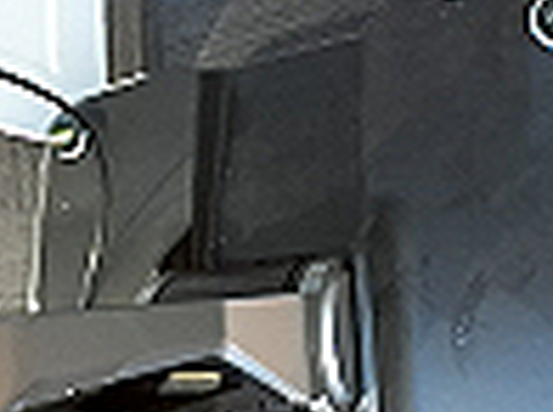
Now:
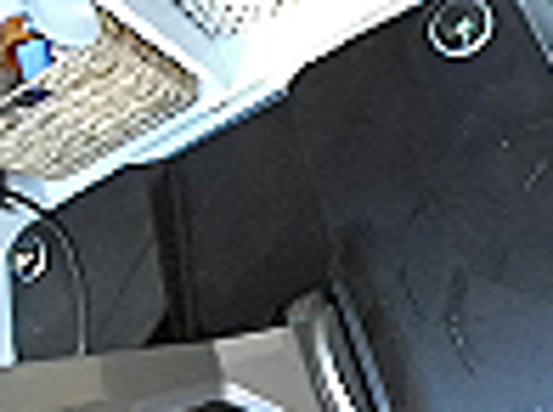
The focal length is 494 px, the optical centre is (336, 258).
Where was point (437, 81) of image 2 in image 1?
[521, 67]
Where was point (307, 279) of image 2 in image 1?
[331, 237]
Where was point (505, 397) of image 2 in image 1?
[487, 407]
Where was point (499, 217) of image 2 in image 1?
[539, 232]
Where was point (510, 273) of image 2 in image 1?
[531, 292]
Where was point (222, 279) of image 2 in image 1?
[250, 209]
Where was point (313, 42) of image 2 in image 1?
out of view
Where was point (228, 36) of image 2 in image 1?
out of view
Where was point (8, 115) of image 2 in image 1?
out of view
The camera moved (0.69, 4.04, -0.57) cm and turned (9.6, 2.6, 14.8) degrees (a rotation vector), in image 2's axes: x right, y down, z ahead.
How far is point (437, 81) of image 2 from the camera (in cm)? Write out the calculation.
Match in image 1: (521, 67)
Lens distortion: small
Without the rotation = (521, 67) rotated by (-9.6, -2.6, -14.8) degrees = (446, 124)
Disparity in y = 124 − 81 = 43 px
Pixels from centre = 124 − 258 = -134 px
Depth = (focal length × move down − pixels from centre × move ahead) / disparity = (494 × 4.04 − (-134) × (-0.57)) / 43 = (1995.76 − 76.38) / 43 = 1919.38 / 43 = 44.6 cm
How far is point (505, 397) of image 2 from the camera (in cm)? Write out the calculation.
Match in image 1: (487, 407)
Lens distortion: small
Without the rotation = (487, 407) rotated by (-9.6, -2.6, -14.8) degrees = (517, 455)
Disparity in y = 455 − 397 = 58 px
Pixels from centre = 455 − 258 = 197 px
Depth = (focal length × move down − pixels from centre × move ahead) / disparity = (494 × 4.04 − 197 × (-0.57)) / 58 = (1995.76 − (-112.29)) / 58 = 2108.05 / 58 = 36.3 cm
